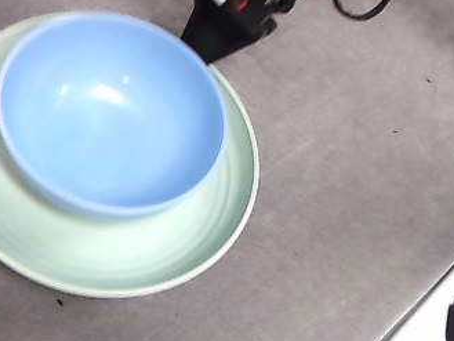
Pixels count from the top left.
Would shoving the green plate @ (86, 256) leftward bring it closer to the middle of the picture? Return JSON.
Answer:
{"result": "no"}
Would tapping the green plate @ (86, 256) from the left move it closer to the middle of the image? Return JSON.
Answer:
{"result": "yes"}
